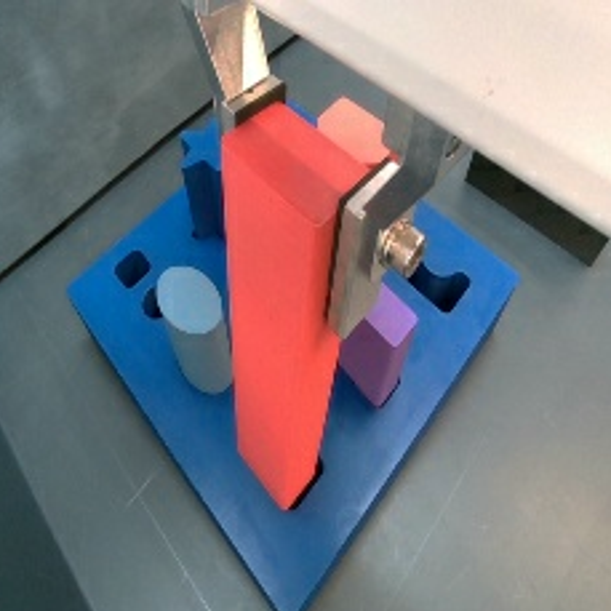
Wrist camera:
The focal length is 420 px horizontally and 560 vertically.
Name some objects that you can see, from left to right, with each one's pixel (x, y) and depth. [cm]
1. dark blue star block: [201, 172], 27.4 cm
2. salmon pink block: [345, 124], 28.2 cm
3. purple block: [372, 356], 22.6 cm

